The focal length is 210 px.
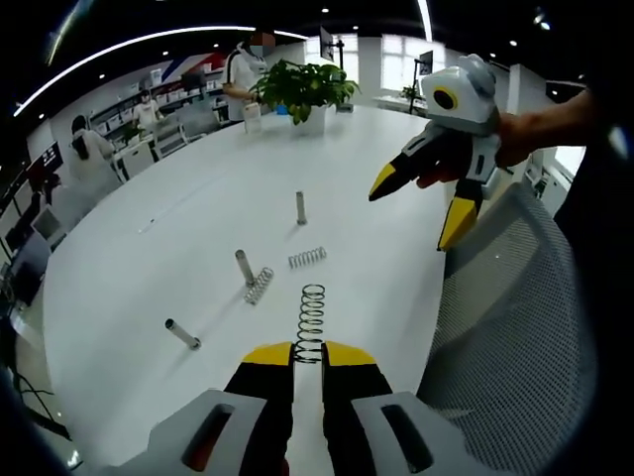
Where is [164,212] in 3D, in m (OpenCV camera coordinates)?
(-0.359, -0.084, 0.416)

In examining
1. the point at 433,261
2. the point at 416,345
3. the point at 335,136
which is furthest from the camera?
the point at 335,136

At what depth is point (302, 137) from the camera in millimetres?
735

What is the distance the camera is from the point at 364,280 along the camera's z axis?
266mm

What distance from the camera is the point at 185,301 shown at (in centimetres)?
24.7

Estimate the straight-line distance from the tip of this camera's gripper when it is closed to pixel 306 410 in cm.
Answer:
10.8

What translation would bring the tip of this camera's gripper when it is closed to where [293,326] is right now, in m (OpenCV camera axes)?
(-0.024, 0.032, 0.110)

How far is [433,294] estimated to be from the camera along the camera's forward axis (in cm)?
24.3

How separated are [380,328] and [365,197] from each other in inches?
10.63

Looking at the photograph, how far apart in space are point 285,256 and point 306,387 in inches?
7.13

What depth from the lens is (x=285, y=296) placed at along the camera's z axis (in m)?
0.254

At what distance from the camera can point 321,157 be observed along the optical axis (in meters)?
0.569

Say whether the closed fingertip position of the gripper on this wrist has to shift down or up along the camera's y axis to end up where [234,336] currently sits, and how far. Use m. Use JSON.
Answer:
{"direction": "down", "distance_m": 0.045}

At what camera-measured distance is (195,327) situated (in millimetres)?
221

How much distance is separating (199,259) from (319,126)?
696 millimetres

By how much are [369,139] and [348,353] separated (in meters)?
0.808

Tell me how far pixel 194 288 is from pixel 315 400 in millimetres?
218

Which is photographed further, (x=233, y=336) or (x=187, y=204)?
(x=187, y=204)

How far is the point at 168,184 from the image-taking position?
1.744ft

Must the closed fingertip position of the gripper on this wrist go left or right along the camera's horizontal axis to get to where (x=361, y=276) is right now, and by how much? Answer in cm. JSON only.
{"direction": "right", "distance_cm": 6.1}

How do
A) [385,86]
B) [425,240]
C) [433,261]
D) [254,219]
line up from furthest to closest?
[385,86]
[254,219]
[425,240]
[433,261]

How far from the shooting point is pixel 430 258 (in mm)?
286

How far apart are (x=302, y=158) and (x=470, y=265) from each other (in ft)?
1.652

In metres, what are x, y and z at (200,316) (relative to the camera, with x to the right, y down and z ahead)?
(-0.144, 0.090, 0.232)

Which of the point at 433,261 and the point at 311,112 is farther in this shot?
the point at 311,112

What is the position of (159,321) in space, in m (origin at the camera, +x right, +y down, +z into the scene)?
(-0.212, 0.104, 0.222)
